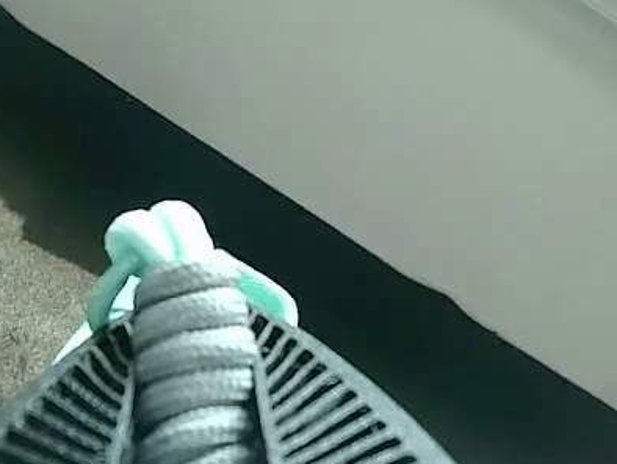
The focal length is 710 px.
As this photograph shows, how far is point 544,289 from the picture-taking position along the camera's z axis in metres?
0.491

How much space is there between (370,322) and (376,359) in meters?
0.029

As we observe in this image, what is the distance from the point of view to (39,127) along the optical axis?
19.53 inches

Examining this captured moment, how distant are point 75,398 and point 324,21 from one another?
36.9 centimetres

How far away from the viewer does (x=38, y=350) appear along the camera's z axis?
393 millimetres

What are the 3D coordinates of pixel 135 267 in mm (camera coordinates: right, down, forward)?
(-31, 6, 125)

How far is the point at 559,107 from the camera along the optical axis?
16.70 inches

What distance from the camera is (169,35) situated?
1.548ft

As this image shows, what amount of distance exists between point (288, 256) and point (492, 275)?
0.139 m

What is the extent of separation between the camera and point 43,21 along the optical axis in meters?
0.499

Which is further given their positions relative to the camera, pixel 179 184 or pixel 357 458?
pixel 179 184

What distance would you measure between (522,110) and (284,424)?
1.214 feet

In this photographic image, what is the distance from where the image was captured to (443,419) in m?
0.494

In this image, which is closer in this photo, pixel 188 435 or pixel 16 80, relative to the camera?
pixel 188 435

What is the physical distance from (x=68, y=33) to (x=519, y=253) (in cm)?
34.9

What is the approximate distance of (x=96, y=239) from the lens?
45.7 centimetres

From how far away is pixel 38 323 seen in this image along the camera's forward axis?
40.3 cm

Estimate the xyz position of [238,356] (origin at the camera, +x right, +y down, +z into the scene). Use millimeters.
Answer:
(-11, 19, 111)

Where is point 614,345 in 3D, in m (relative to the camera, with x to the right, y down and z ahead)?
(0.198, 0.073, 0.496)

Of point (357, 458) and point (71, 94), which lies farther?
point (71, 94)

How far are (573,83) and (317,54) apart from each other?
149 mm
